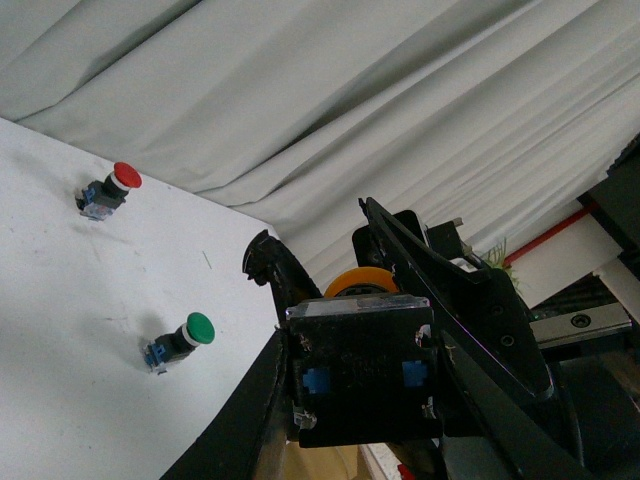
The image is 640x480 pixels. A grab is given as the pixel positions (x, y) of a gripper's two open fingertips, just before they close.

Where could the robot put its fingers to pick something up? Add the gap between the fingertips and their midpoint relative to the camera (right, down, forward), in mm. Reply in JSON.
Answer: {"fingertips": [[84, 175], [137, 198]], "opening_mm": 77, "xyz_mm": [-255, -71, 489]}

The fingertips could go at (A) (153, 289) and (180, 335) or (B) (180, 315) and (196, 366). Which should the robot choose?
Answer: B

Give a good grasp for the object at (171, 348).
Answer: [[167, 318], [197, 362]]

